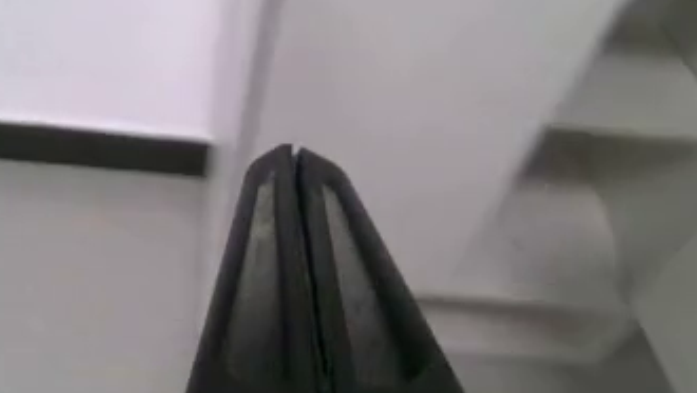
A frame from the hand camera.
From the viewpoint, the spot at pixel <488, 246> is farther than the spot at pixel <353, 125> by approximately 0.287 meters.
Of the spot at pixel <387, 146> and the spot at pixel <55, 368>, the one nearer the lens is the spot at pixel <387, 146>.
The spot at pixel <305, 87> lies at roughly 0.536 meters from the camera.
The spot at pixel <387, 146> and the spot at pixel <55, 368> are 0.465 meters apart.
